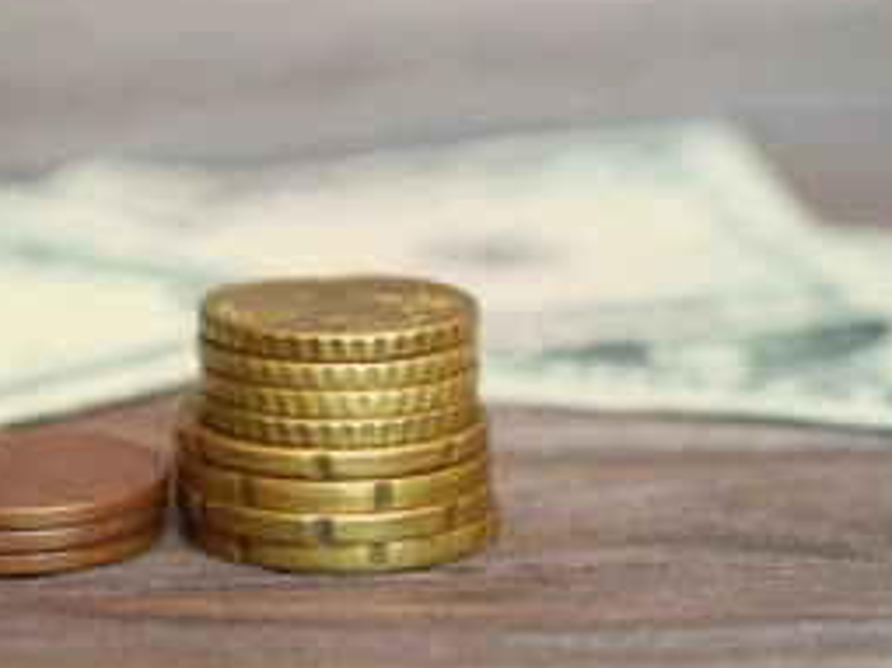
At full length, the gold coin near column 337, row 522 measures close to 0.02 meters.
In reality, the stack of gold coins near column 337, row 428 is 0.02 meters wide.
